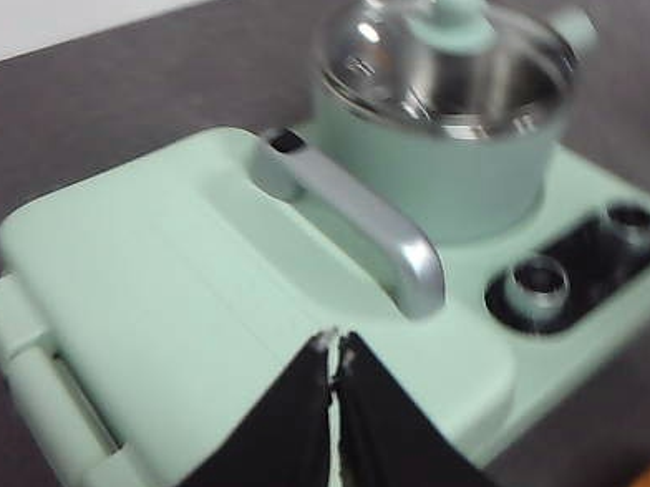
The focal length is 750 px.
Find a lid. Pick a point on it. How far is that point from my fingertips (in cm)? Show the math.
Where the fingertips would meet: at (340, 358), depth ≈ 12.3 cm
Lid: at (433, 60), depth ≈ 43.7 cm
Forward = object depth - fingertip depth = 43.7 - 12.3 = 31.4 cm
Right of the fingertips ≈ 5.7 cm
Down from the fingertips ≈ -9.8 cm
Distance = √(forward² + right² + down²) = √(31.4² + 5.7² + (-9.8)²) = 33.4 cm
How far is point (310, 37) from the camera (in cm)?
76.1
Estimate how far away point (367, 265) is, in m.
0.383
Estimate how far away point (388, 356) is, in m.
0.345
